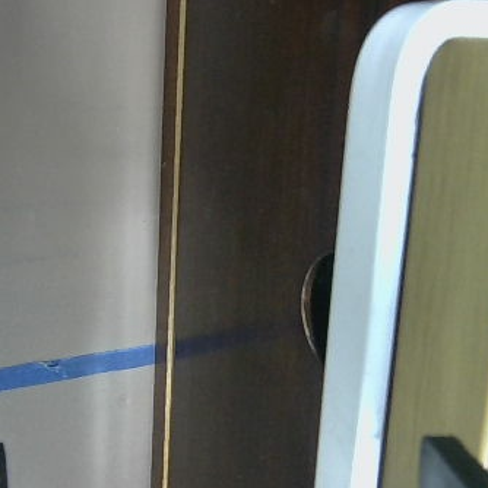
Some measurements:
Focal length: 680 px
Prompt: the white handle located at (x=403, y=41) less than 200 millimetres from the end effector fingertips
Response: yes

